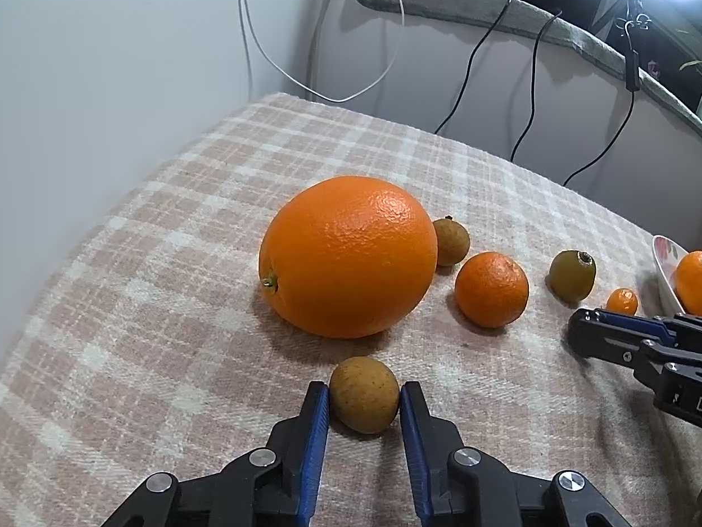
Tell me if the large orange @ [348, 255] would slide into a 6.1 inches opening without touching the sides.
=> Yes.
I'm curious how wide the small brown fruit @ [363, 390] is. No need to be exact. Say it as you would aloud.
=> One inch.
